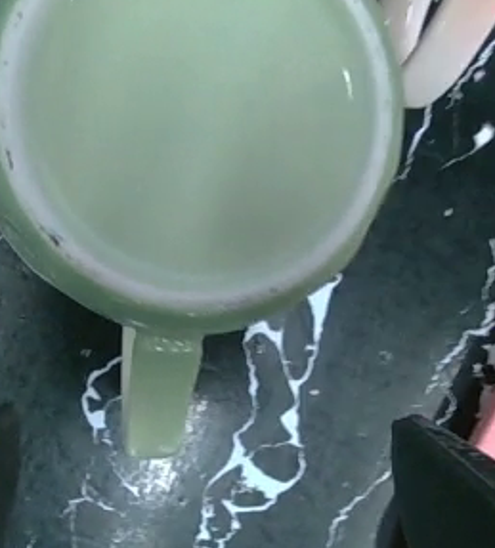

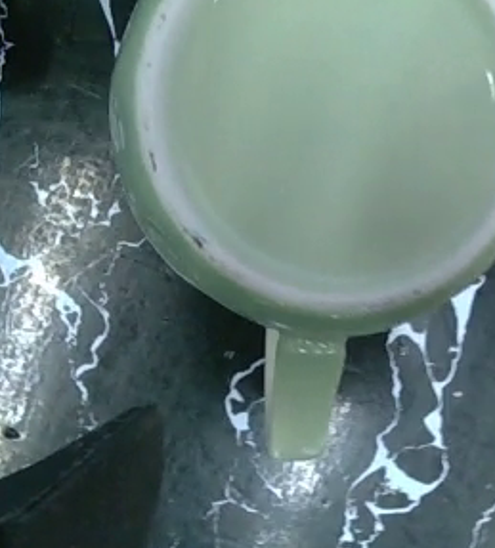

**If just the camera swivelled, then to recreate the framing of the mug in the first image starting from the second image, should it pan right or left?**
right

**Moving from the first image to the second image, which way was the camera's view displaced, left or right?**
left

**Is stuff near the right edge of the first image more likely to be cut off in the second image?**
yes

